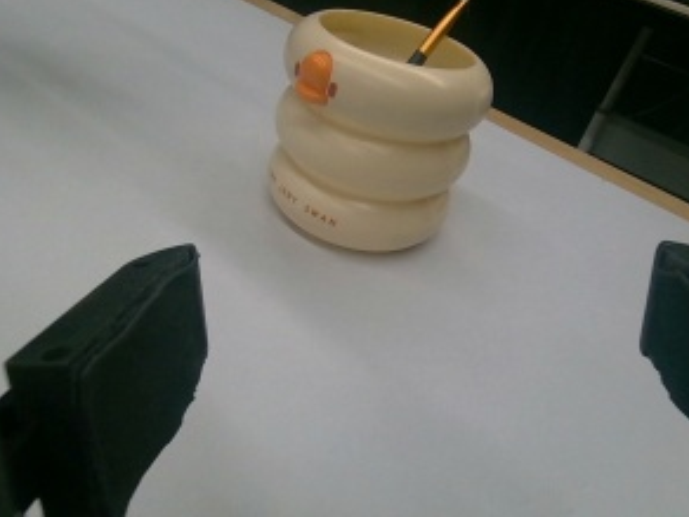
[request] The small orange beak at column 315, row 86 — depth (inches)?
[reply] 8.6
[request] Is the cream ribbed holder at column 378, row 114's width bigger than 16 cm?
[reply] no
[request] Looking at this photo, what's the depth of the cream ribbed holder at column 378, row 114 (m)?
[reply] 0.218
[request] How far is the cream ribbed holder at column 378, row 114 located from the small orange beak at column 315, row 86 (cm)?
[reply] 3.0
